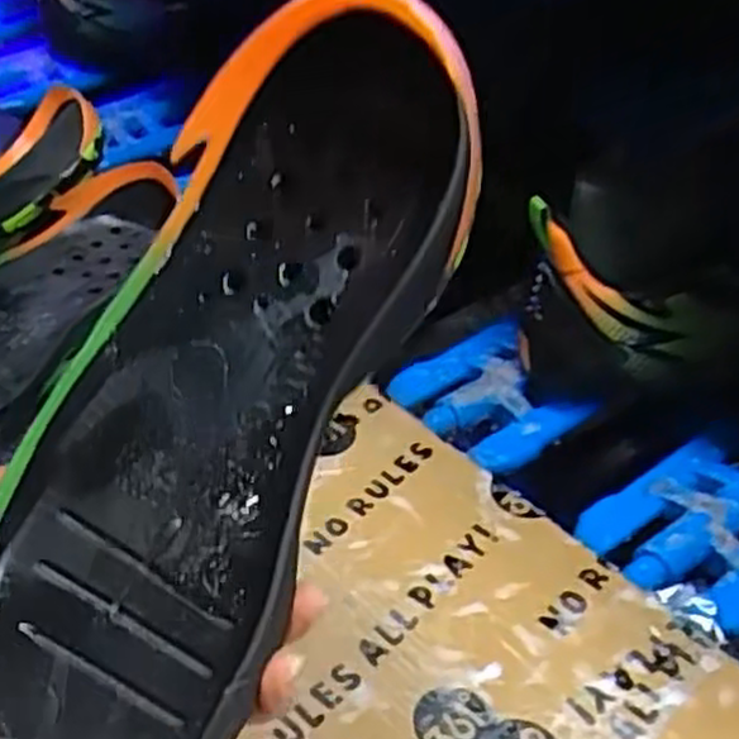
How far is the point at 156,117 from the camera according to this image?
2.693 feet

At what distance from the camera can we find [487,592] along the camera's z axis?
0.434 metres

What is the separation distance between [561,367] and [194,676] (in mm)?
379

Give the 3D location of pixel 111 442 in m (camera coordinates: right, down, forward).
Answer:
(-0.083, 0.024, 0.286)

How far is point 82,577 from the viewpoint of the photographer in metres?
0.274

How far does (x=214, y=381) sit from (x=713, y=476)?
0.373 m

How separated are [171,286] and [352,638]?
0.192 meters

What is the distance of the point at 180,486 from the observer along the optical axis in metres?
0.279

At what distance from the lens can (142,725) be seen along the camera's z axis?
0.247 metres

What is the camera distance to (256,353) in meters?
0.281

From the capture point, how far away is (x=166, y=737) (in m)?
0.243

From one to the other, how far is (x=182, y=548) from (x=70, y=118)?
390 mm

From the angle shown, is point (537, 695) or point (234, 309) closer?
point (234, 309)

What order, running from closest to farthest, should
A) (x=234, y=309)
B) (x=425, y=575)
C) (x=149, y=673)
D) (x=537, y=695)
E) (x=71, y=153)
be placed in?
(x=149, y=673), (x=234, y=309), (x=537, y=695), (x=425, y=575), (x=71, y=153)

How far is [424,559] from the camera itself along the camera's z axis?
1.453 ft

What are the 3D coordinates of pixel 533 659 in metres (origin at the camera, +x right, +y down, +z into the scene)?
(0.069, 0.128, 0.408)

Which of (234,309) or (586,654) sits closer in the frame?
(234,309)

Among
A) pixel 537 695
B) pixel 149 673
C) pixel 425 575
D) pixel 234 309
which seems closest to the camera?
pixel 149 673

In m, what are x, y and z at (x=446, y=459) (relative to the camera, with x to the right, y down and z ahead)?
(0.037, 0.050, 0.497)

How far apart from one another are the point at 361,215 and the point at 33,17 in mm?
789

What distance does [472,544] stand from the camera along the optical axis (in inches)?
17.83

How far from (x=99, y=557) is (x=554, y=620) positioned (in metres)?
0.229

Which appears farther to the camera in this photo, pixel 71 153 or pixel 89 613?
pixel 71 153
